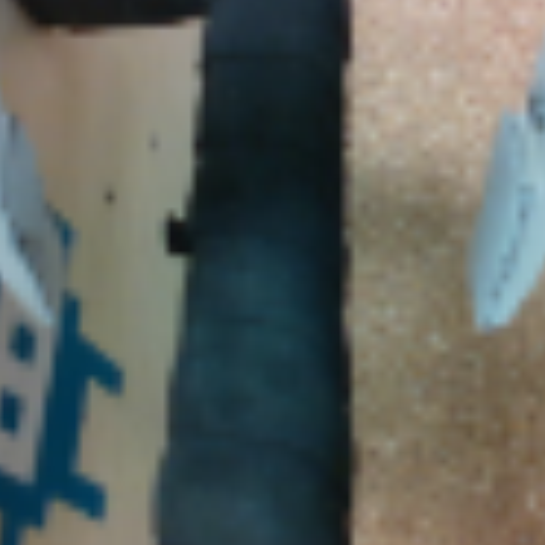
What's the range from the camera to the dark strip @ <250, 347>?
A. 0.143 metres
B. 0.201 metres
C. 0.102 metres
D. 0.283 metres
A.
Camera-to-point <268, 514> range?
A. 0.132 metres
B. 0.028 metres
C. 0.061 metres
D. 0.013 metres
A.
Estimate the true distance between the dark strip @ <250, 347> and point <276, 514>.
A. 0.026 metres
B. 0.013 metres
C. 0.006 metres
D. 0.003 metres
A.
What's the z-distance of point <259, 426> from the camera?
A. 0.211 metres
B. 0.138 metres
B.
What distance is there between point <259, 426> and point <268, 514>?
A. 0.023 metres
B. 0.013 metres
B.
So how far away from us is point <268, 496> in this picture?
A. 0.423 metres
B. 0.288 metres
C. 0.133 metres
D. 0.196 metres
C.
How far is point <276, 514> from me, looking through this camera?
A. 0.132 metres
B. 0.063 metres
A.
